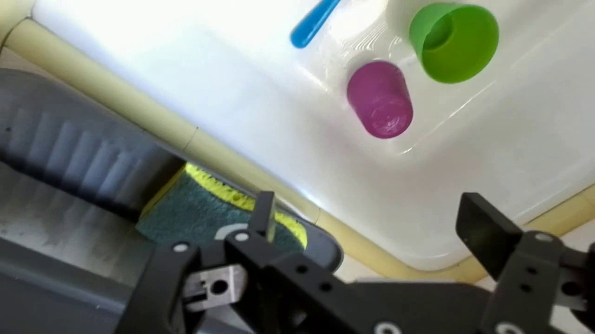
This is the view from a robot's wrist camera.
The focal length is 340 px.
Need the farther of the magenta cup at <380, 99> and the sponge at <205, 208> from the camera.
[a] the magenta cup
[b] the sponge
a
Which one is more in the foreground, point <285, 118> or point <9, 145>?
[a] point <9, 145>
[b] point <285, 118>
a
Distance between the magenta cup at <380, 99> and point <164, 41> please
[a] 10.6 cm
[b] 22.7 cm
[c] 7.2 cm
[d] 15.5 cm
b
